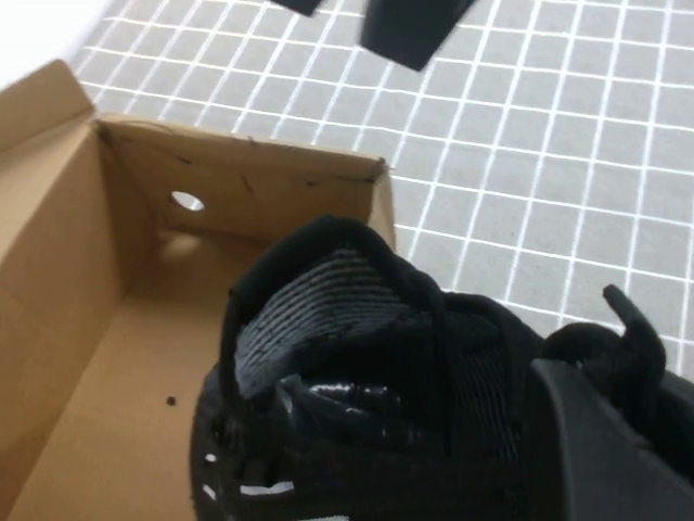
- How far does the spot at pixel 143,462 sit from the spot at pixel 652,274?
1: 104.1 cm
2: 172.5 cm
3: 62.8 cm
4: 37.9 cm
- 4
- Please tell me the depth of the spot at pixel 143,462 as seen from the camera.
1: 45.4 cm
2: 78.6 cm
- 1
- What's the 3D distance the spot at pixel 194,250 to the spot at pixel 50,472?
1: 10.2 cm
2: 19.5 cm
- 2
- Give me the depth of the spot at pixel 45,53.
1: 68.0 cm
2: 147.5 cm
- 1
